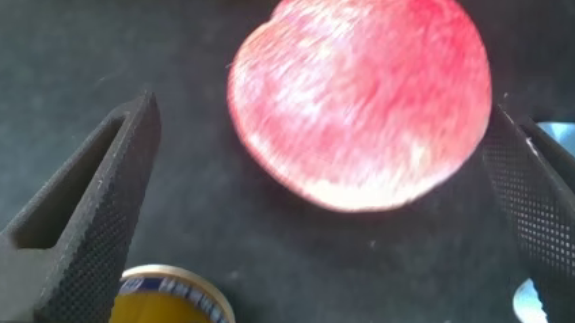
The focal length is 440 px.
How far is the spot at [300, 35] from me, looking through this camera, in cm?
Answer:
9.4 cm
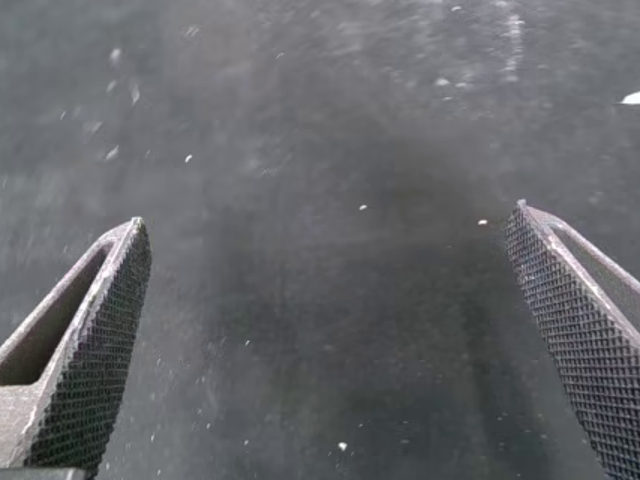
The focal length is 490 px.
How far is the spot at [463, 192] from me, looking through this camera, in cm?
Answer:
22.9 cm
